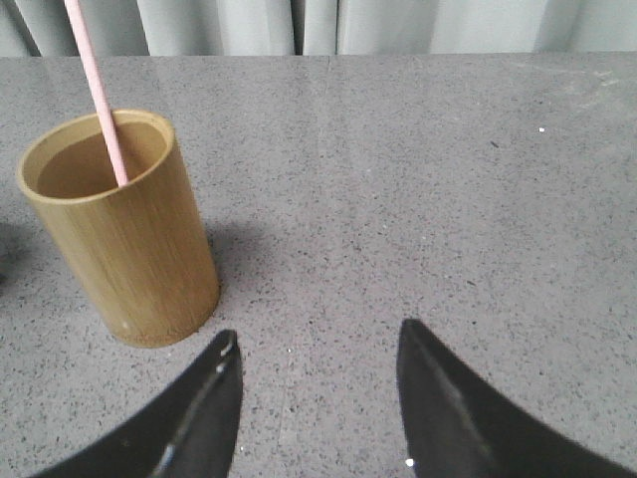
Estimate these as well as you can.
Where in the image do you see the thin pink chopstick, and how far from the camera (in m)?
(96, 90), 0.269 m

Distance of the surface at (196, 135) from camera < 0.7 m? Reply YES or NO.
YES.

